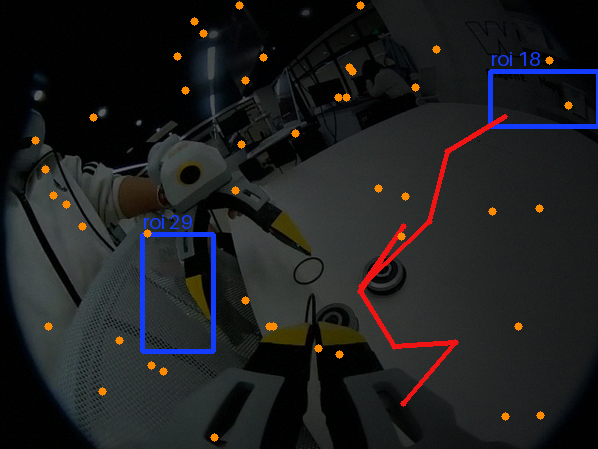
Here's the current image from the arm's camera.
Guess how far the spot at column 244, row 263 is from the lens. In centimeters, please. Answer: 33.7
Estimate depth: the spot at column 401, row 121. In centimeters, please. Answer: 64.3
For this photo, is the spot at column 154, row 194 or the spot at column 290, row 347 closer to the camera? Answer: spot at column 290, row 347
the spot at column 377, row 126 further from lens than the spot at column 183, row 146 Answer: yes
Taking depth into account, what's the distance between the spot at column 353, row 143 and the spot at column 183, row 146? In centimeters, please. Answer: 57.5
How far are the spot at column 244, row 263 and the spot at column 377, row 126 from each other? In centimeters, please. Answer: 71.7
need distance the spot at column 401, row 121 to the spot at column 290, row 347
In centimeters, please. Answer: 84.2
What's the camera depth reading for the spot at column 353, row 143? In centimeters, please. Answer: 61.5
